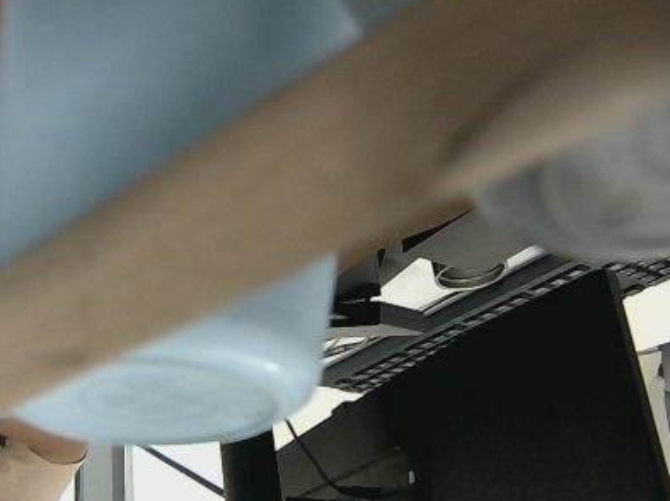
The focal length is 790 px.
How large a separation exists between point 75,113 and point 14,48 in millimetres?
28

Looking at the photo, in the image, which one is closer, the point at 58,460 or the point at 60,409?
the point at 60,409

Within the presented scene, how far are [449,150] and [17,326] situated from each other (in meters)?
0.04

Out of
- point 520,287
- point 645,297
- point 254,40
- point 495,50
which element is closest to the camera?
point 495,50

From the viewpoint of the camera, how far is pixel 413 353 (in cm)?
86.2

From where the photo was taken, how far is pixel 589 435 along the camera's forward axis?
41.3 centimetres

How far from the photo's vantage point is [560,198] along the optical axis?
84 millimetres

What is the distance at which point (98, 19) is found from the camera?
0.14m

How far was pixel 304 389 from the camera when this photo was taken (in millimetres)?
132

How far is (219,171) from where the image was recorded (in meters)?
0.06

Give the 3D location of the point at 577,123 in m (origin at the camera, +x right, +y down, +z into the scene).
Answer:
(0.015, -0.008, 0.049)

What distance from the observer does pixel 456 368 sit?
0.51m

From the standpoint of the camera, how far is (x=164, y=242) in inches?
2.34

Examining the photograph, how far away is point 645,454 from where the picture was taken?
38.5 cm

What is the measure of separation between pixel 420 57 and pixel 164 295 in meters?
0.03

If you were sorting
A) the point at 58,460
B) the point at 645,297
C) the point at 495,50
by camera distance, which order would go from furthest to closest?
the point at 58,460
the point at 645,297
the point at 495,50

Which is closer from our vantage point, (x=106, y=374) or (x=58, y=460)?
(x=106, y=374)

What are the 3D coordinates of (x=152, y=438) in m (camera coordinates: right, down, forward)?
(-0.034, 0.035, 0.147)

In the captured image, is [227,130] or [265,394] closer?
[227,130]

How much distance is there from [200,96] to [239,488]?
1.555 feet

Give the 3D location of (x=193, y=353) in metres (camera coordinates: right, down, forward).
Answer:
(-0.020, 0.015, 0.112)

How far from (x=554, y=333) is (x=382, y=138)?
0.42m
